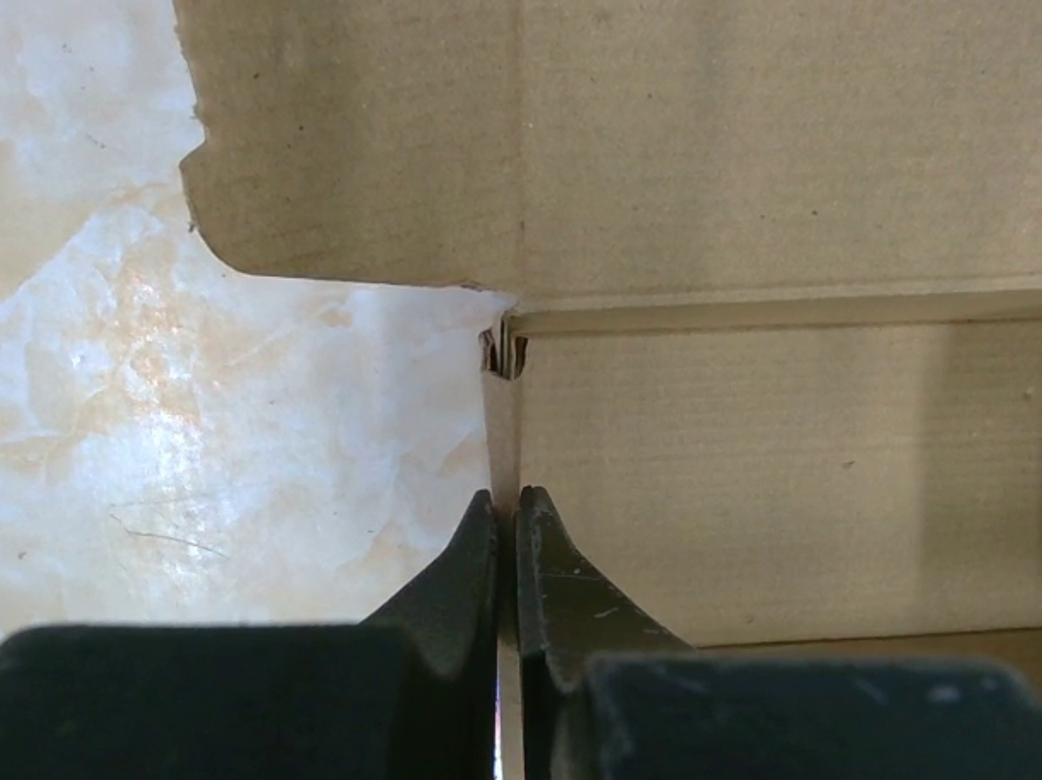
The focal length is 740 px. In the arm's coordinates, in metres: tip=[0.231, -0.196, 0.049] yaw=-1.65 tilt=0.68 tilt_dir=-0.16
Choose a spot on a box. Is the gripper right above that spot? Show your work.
Box: at (841, 221)
Going straight down, the gripper lands at: (505, 460)
Gap right in the image ≈ 0.053 m
Gap up in the image ≈ 0.055 m
Image right, in the arm's axes = (cos(yaw), sin(yaw)) = (cos(-1.65), sin(-1.65)) = (-0.079, -0.997)
Image up, in the arm's axes = (-sin(yaw), cos(yaw)) = (0.997, -0.079)
Move = gap right * image right + gap up * image up = 0.053 * (-0.079, -0.997) + 0.055 * (0.997, -0.079) = (0.051, -0.057) m
Goal = tip + move = (0.231, -0.196) + (0.051, -0.057) = (0.282, -0.253) m
Length of the move = sqrt(0.051^2 + (-0.057)^2) = 0.076 m
Lined up (within 0.02 m)? 0.076 >= 0.02, so no
